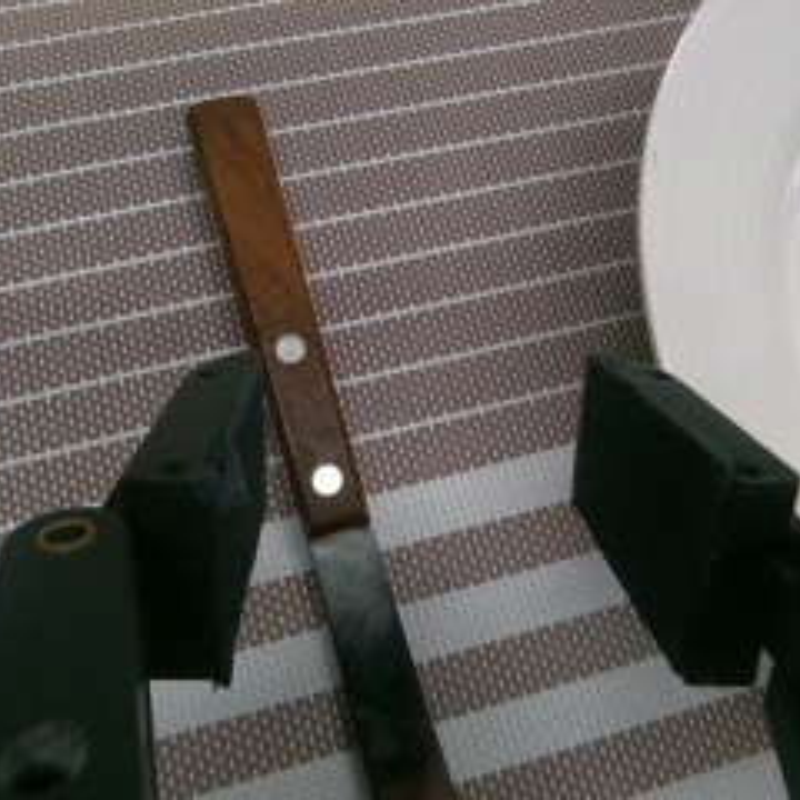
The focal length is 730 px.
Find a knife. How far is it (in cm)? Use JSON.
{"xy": [401, 755], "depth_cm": 13.3}
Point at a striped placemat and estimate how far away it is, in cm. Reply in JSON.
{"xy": [455, 108], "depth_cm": 17.7}
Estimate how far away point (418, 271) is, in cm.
16.5
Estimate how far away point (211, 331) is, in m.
0.16
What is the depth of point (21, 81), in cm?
17.3
